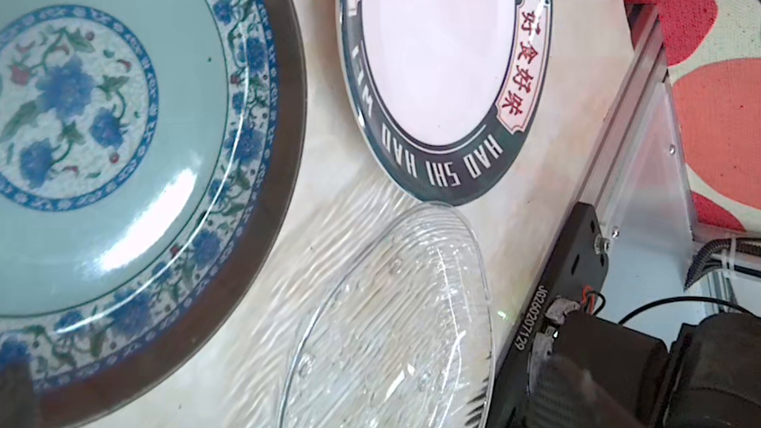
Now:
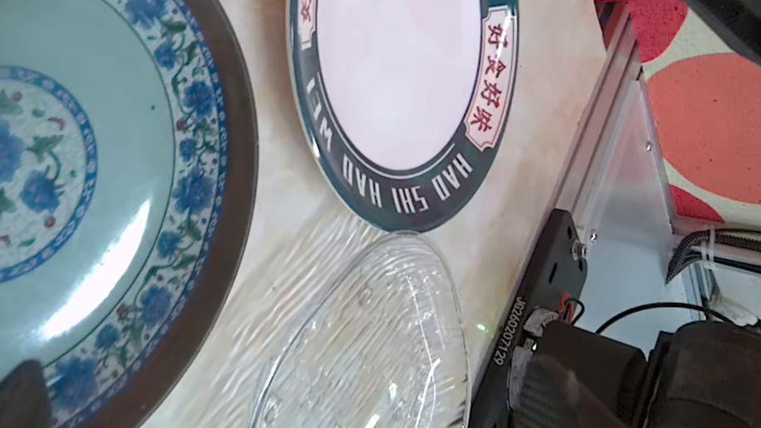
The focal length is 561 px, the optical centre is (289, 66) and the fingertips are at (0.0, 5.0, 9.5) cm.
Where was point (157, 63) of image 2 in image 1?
[215, 17]
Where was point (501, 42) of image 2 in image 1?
[533, 29]
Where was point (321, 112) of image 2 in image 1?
[364, 79]
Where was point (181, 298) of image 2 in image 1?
[230, 243]
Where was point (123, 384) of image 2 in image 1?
[174, 318]
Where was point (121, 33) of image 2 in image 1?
out of view
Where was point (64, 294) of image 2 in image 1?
[124, 228]
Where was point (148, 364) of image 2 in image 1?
[198, 302]
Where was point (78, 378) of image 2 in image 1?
[134, 308]
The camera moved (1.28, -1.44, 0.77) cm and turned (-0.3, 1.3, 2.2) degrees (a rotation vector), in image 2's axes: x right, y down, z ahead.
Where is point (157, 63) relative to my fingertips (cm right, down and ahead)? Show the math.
Same point in image 1: (215, 17)
Lens distortion: small
Without the rotation = (215, 17) rotated by (0.3, -1.3, -2.2) degrees = (200, 17)
Shift in y = 17 - 63 = -46 px
Pixels from centre = 17 - 66 = -49 px
Depth = (focal length * move down - pixels from centre * move ahead) / shift = (561 * (-1.44) - (-49) * 0.77) / (-46) = (-807.84 - (-37.73)) / (-46) = -770.11 / (-46) = 16.7 cm
Right of the camera = (x - centre x) * depth / focal length = (157 - 289) * 16.7 / 561 = -3.9 cm
Down from the camera = (y - centre y) * depth / focal length = (63 - 66) * 16.7 / 561 = -0.1 cm
From the fingertips = (right, down, depth) - fingertips = (-3.9, -0.1, 16.7) - (0.0, 5.0, 9.5) = (-3.9, -5.1, 7.2) cm
Between the fingers? no
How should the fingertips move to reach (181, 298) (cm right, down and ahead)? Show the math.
Same point in image 1: (230, 243)
Lens distortion: small
Without the rotation = (230, 243) rotated by (0.3, -1.3, -2.2) degrees = (224, 243)
Shift in y = 243 - 298 = -55 px
Pixels from centre = 243 - 66 = 177 px
Depth = (focal length * move down - pixels from centre * move ahead) / shift = (561 * (-1.44) - 177 * 0.77) / (-55) = (-807.84 - 136.29) / (-55) = -944.13 / (-55) = 17.2 cm
Right of the camera ≈ -3.3 cm
Down from the camera ≈ 6.7 cm
From the fingertips = (right, down, depth) - fingertips = (-3.3, 6.7, 17.2) - (0.0, 5.0, 9.5) = (-3.3, 1.7, 7.7) cm
Between the fingers? no
